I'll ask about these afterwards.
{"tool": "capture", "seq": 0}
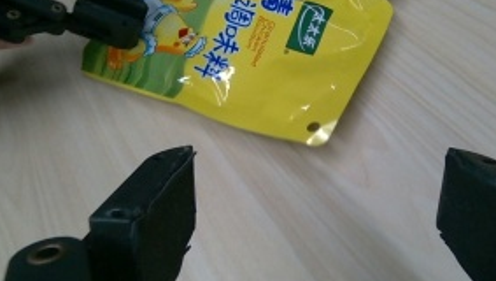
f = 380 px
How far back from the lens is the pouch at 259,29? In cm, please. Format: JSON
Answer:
{"value_cm": 23.7}
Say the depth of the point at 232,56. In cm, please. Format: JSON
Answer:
{"value_cm": 24.0}
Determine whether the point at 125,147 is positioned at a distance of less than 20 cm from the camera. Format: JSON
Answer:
{"value": false}
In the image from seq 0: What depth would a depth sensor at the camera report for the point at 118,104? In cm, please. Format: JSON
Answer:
{"value_cm": 26.9}
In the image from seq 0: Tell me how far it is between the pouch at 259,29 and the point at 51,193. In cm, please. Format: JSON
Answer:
{"value_cm": 16.5}
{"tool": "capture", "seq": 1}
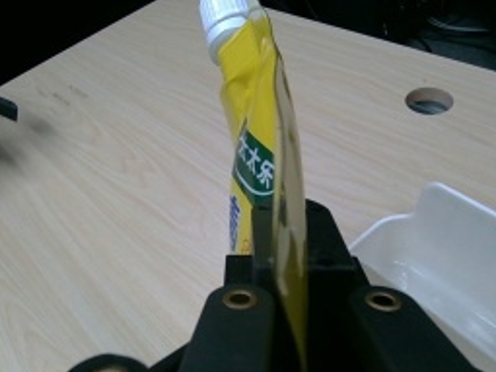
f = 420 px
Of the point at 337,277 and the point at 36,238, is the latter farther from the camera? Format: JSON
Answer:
{"value": true}
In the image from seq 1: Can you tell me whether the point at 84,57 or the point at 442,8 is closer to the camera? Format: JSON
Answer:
{"value": "point at 84,57"}
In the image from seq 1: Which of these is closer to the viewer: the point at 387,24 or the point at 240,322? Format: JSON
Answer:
{"value": "point at 240,322"}
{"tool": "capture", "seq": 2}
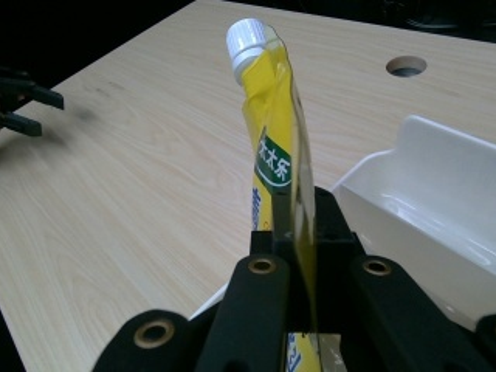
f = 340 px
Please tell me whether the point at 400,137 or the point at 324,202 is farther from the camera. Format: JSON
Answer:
{"value": "point at 400,137"}
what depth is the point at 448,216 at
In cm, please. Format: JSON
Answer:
{"value_cm": 26.3}
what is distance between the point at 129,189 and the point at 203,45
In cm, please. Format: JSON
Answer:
{"value_cm": 33.1}
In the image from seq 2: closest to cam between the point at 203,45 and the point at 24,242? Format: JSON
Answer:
{"value": "point at 24,242"}
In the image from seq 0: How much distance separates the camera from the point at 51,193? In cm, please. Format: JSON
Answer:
{"value_cm": 24.5}
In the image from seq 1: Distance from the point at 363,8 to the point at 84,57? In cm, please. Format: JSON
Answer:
{"value_cm": 110.7}
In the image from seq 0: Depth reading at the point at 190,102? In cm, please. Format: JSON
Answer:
{"value_cm": 23.6}
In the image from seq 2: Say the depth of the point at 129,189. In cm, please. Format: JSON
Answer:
{"value_cm": 41.2}
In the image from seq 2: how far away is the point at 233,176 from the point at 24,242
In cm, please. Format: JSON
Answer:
{"value_cm": 25.6}
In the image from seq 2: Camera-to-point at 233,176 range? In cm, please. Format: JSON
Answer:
{"value_cm": 38.0}
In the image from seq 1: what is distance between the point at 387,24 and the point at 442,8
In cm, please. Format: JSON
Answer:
{"value_cm": 29.5}
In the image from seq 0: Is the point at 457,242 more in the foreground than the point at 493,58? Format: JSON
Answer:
{"value": true}
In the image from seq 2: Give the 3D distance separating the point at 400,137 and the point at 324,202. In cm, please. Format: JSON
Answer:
{"value_cm": 18.7}
